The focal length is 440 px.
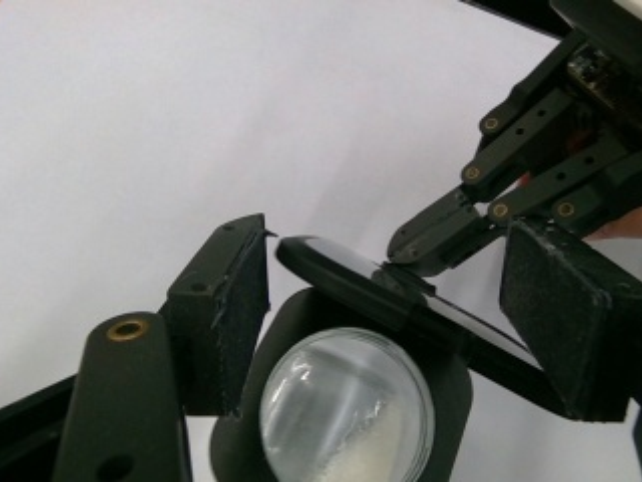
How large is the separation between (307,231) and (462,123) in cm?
13.9

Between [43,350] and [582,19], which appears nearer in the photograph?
[582,19]

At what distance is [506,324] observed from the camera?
24.3 centimetres

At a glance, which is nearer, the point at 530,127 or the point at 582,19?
the point at 582,19

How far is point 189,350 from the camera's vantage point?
7.5 cm

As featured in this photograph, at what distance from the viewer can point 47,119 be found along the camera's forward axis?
0.269 meters

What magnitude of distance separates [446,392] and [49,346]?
7.39 inches

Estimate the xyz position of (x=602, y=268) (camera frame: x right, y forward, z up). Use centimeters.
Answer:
(5.1, 7.6, -0.5)

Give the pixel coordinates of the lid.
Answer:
(400,302)

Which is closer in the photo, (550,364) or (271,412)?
(550,364)

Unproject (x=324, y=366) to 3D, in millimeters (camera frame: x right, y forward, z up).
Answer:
(1, 132, -38)

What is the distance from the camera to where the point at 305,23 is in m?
0.325

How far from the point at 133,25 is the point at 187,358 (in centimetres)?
30.7

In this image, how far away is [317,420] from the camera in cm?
13.0

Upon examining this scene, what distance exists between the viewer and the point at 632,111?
148 mm

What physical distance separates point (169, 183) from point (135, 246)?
42 millimetres

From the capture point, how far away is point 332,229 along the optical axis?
0.258m

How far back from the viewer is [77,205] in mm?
248
